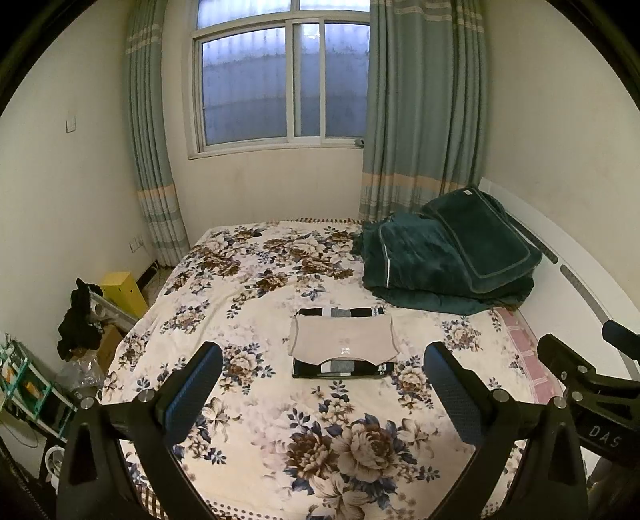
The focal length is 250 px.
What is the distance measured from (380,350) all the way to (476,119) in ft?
5.728

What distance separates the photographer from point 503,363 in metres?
0.757

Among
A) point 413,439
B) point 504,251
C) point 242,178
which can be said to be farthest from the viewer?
point 242,178

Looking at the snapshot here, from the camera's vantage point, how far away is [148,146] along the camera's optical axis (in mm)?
1439

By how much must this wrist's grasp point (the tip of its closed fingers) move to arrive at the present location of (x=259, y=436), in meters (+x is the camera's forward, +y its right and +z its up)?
(0.455, -0.184, -0.458)

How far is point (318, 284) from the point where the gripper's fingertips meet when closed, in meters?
1.038

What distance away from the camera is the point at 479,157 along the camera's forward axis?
4.616ft

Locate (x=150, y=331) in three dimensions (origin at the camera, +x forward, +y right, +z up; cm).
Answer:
(89.2, -78.5, -27.8)

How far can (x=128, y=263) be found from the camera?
1.724m

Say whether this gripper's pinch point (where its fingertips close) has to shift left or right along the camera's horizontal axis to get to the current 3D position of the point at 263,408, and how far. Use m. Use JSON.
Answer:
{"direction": "left", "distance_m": 0.187}

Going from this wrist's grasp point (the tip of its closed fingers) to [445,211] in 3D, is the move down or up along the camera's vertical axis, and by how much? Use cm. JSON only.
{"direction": "up", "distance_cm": 34.7}

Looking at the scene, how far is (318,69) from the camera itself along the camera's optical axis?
1.381 metres

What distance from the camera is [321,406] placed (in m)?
0.695

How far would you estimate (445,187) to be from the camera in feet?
5.193

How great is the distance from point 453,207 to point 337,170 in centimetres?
87.7

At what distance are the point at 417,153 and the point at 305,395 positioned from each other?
1.614 meters

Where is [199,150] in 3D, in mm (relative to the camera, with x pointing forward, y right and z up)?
(1770, -1074, 1052)

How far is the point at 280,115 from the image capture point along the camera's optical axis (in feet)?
5.334

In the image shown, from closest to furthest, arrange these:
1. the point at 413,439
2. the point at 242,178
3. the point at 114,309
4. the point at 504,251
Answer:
the point at 413,439, the point at 504,251, the point at 114,309, the point at 242,178

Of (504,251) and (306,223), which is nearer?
(504,251)

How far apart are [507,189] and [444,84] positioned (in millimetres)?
853

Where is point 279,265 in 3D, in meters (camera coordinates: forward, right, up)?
(1.289, -0.229, 0.027)

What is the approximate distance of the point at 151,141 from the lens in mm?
1439

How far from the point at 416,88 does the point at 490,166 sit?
759 millimetres

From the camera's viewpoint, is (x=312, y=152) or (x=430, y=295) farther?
(x=312, y=152)

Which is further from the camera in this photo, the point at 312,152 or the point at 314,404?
the point at 312,152

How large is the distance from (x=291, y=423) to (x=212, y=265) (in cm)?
98.4
